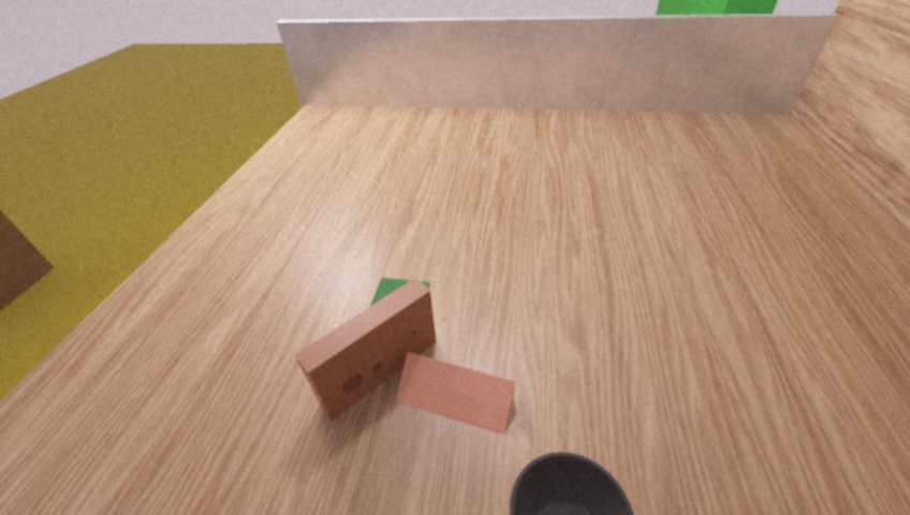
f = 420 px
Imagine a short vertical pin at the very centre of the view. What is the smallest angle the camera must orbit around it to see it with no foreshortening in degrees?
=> Roughly 42 degrees
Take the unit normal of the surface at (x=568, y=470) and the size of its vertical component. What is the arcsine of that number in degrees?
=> Roughly 26 degrees
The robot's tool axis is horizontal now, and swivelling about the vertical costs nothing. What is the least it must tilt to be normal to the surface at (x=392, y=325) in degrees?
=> Roughly 0 degrees
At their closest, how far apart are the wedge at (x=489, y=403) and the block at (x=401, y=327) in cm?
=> Roughly 0.7 cm
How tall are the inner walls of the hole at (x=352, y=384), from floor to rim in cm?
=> Roughly 0.7 cm
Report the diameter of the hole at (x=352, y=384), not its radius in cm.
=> Roughly 2.4 cm
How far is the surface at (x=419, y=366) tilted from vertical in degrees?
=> Roughly 54 degrees
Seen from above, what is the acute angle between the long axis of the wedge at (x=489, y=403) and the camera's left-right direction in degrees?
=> Roughly 19 degrees
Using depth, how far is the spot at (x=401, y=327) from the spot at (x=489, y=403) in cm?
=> Roughly 11.4 cm
